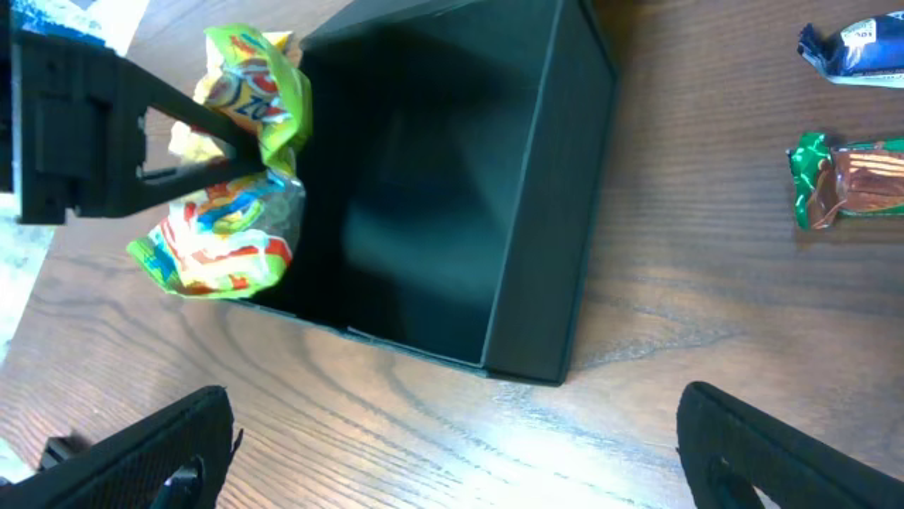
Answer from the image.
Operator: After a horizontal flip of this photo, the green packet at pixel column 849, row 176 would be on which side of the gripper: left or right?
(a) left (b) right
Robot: a
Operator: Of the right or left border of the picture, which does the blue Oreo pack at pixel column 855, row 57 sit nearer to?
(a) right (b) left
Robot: a
